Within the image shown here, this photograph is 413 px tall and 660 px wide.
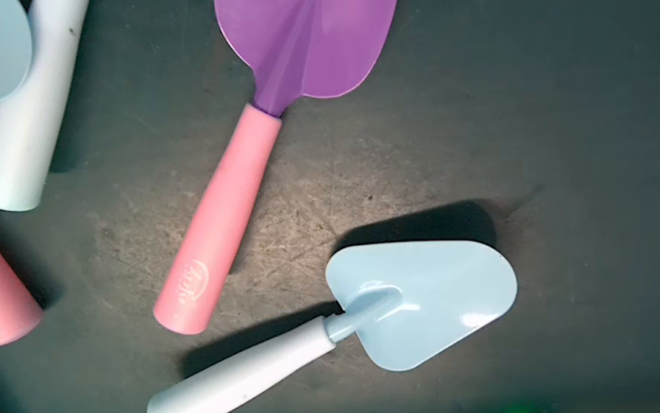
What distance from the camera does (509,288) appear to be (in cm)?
22.5

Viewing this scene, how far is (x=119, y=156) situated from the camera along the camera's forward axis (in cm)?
25.1

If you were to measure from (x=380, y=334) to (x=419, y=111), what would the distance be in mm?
108

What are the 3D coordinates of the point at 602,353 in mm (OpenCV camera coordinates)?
(151, 75, 255)

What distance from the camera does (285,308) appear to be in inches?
10.59

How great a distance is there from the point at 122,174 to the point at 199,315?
7.5cm

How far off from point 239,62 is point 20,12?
3.32 inches

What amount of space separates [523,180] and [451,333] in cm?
7.9

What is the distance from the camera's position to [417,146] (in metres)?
0.231

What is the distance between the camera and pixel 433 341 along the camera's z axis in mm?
247

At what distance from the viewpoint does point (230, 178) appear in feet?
0.745

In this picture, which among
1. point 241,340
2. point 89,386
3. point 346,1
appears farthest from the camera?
point 89,386

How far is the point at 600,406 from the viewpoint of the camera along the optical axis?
267 mm

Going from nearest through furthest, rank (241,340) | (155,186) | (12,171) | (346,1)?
(346,1)
(12,171)
(155,186)
(241,340)

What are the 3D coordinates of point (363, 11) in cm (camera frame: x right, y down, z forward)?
(1.5, -7.5, 20.8)

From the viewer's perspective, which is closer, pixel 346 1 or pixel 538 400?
pixel 346 1

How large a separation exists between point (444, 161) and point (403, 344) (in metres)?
0.091

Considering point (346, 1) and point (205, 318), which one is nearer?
point (346, 1)

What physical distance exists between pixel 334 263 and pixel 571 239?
11.9 cm

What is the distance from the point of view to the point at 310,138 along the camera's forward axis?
23.7 cm

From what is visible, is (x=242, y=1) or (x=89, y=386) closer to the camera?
(x=242, y=1)

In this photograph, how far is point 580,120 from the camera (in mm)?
217

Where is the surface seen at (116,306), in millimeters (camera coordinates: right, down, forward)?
(-113, 51, 280)
